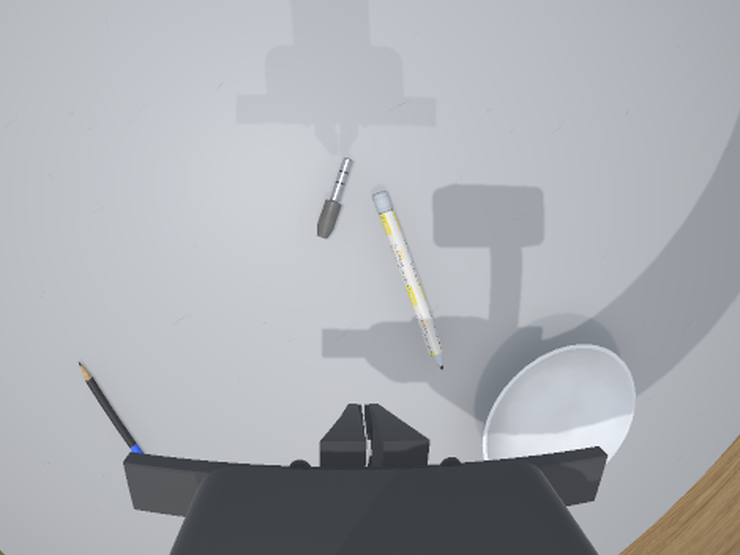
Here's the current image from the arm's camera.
> Find the real distance, not the image one, between the bowl at (562, 406) and the plug at (332, 204). [mm] No need to be exact. Number only.
240
> Is the bowl at (562, 406) more than 100 millimeters from where the picture was taken? (yes/no)
Yes
> Using depth, how far is the pen at (409, 276) from the surface at (731, 79)? [mm] No need to be exact. Number only.
353
> distance from the surface at (158, 347) to the surface at (182, 85)? [mm] No need to be exact. Number only.
190
> In this picture, how far from the camera is the pen at (409, 276)? [mm] No need to be exact. Number only.
306
> Estimate the camera's range to the plug at (332, 204). [mm] No need to be exact. Number only.
292
> distance from camera to the surface at (731, 79)? [mm] No need to be exact. Number only.
304
